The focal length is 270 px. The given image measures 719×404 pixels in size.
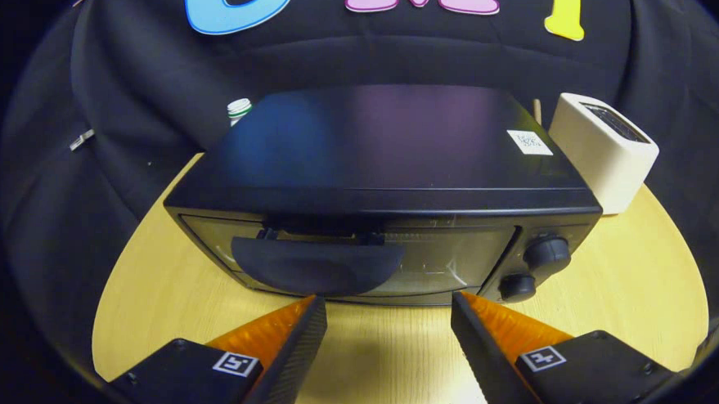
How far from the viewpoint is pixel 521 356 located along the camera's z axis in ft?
0.209

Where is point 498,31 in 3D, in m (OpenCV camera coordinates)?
(0.356, -0.524, 0.501)

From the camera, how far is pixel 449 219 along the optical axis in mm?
135

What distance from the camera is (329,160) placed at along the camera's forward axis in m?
0.178

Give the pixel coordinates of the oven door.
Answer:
[366, 258]

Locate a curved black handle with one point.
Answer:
(318, 264)

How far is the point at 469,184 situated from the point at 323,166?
0.305 feet

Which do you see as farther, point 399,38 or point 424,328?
point 399,38

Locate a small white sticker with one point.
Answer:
(529,142)

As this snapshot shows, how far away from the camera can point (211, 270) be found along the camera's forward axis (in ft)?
1.103

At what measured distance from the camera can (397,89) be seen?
268mm

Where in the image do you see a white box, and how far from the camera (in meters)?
(608, 160), 0.257 meters

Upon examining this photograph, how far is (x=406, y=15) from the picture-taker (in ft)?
1.634

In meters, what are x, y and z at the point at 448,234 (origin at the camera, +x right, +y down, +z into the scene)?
(0.050, 0.022, 0.146)

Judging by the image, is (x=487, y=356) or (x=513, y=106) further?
(x=513, y=106)

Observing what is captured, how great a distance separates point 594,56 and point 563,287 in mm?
891

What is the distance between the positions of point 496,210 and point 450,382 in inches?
7.93

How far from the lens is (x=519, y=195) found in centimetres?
13.5

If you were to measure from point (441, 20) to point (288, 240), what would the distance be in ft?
2.250

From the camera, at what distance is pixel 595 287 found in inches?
8.72

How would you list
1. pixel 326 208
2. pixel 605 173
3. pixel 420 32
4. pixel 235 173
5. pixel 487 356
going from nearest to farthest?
pixel 487 356
pixel 326 208
pixel 235 173
pixel 605 173
pixel 420 32

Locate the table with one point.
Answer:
(628,288)

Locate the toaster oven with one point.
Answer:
(383, 189)
